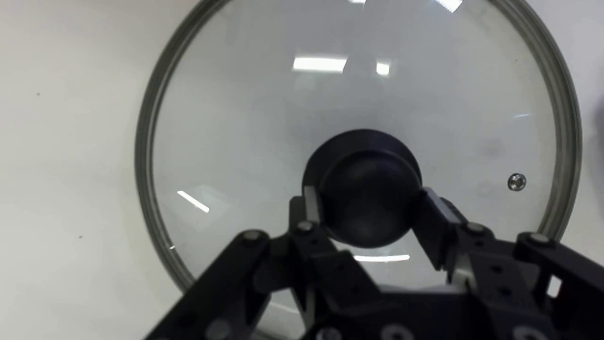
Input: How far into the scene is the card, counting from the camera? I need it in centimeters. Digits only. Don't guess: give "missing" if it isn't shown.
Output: missing
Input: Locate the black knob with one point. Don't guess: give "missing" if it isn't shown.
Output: <370, 189>
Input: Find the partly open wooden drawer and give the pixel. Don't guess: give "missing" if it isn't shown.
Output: missing
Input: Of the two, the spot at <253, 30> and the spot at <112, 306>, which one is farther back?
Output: spot at <112, 306>
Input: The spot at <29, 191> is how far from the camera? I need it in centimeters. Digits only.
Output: 21.8
